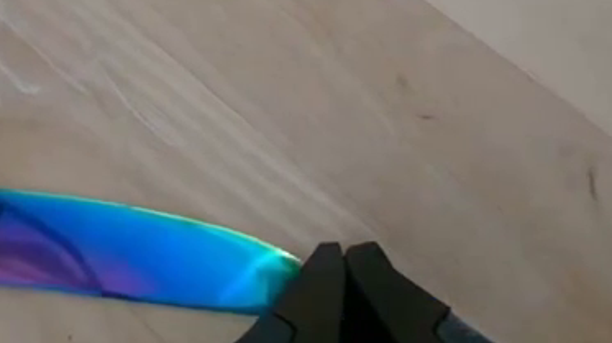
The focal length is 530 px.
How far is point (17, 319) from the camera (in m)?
0.10
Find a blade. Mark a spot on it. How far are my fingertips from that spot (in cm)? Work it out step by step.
Where the fingertips would meet: at (340, 262), depth ~ 10.9 cm
Blade: at (28, 240), depth ~ 10.3 cm
Forward = object depth - fingertip depth = 10.3 - 10.9 = -0.6 cm
Right of the fingertips ~ -6.1 cm
Down from the fingertips ~ -0.5 cm
Total distance = sqrt(forward**2 + right**2 + down**2) = sqrt((-0.6)**2 + (-6.1)**2 + (-0.5)**2) = 6.1 cm
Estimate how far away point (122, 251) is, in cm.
10.1
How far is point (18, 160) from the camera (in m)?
0.11
